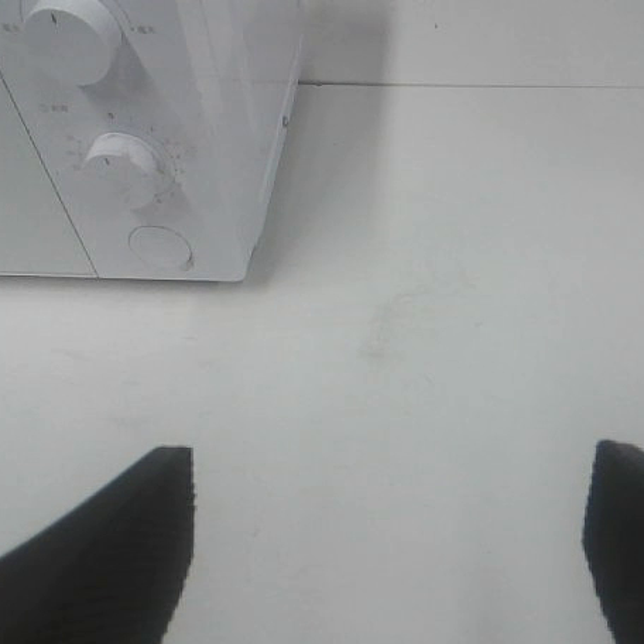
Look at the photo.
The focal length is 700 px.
Input: Move the jaws to point at the timer knob near (74,36): how far each way? I need it in centimeters. Roughly is fine. Answer in a sentence.
Output: I'd say 13 centimetres to the left and 7 centimetres up.
Input: Tell me the distance from the viewpoint to the timer knob near (74,36). I need it in centimeters. Roughly is fine. Tell me briefly.
Output: About 29 centimetres.
